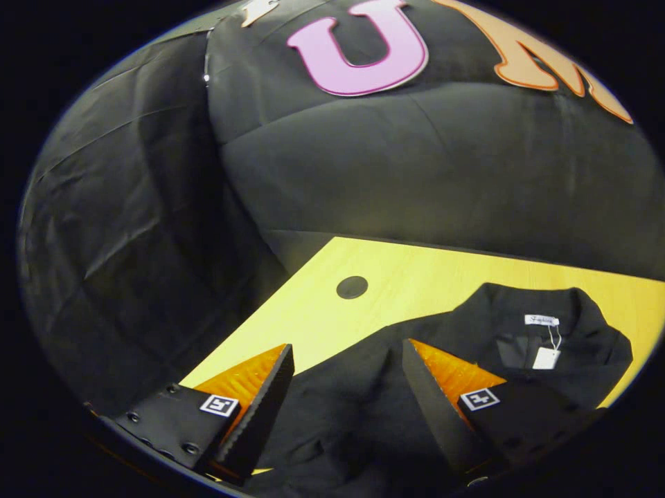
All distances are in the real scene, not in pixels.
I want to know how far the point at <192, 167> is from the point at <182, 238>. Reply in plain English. Straight line: 0.264m.
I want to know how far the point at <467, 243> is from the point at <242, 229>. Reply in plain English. Straight line: 0.723m.
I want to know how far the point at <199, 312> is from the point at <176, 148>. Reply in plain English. Straight line: 0.640m.
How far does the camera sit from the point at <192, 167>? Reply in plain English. 0.584m, roughly.
